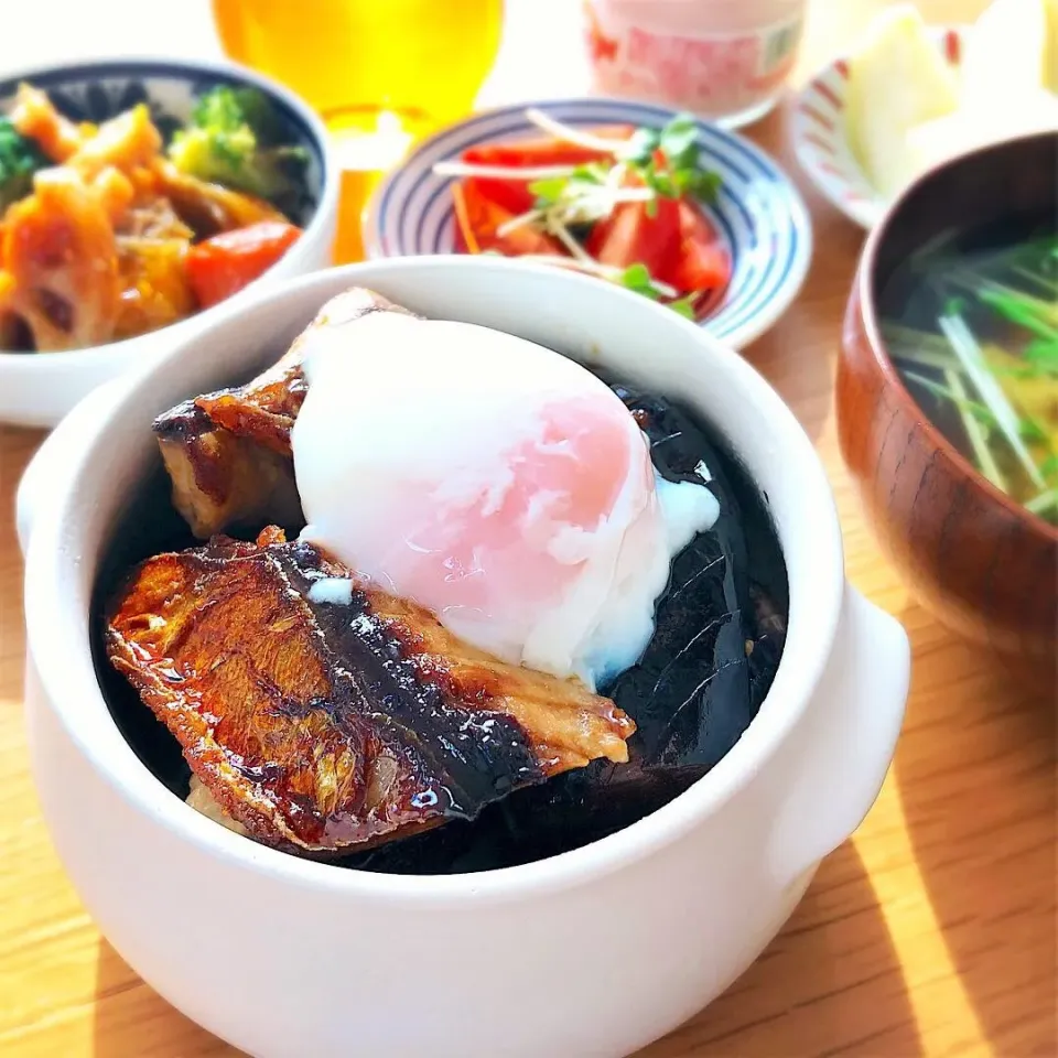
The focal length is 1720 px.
Which has the lower depth value, the simmered fish piece near (335, 700) or the shallow round dish near (734, 212)?
simmered fish piece
How far does the poached egg lie from the point of view of this shot? Use cm.
25.5
Point (517, 409) or point (1051, 406), which one's closer?
point (517, 409)
